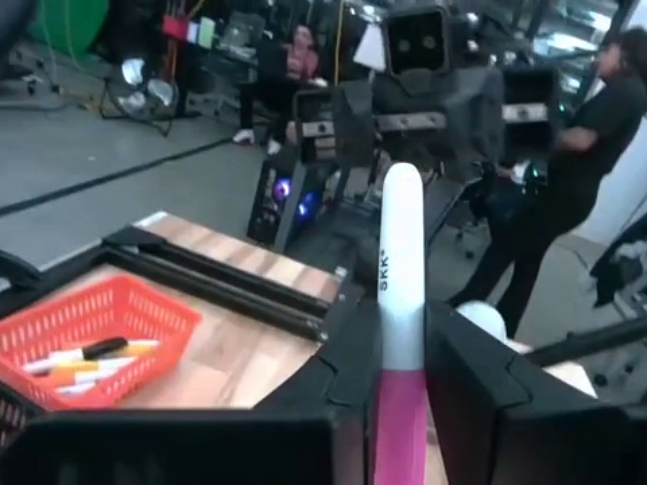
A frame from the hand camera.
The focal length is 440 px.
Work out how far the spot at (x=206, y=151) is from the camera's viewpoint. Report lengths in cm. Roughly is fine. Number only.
394

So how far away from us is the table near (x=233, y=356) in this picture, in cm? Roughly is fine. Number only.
51

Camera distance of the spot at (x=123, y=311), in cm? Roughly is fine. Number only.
50

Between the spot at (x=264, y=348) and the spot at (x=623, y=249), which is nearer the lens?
spot at (x=264, y=348)

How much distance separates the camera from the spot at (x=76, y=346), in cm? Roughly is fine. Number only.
46

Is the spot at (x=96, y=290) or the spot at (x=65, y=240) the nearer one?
spot at (x=96, y=290)

